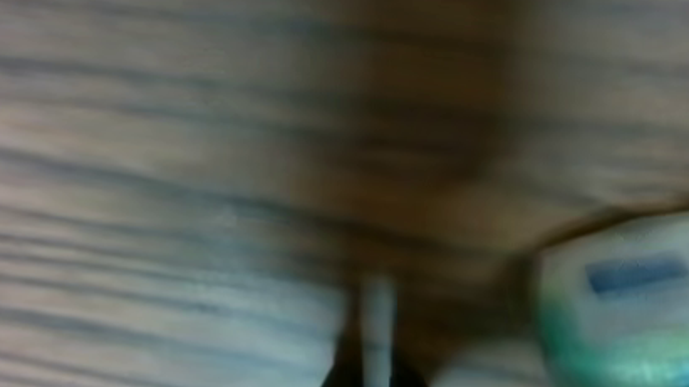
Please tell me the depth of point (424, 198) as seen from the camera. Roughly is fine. 3 inches.
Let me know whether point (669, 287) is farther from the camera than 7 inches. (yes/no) No.
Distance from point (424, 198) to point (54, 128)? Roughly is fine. 2 inches.
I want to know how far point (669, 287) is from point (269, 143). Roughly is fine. 2 inches.
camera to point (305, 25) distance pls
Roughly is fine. 3 inches.
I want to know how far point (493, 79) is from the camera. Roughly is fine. 3 inches.
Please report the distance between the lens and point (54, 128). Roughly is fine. 3 inches.
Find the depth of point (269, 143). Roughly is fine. 3 inches.
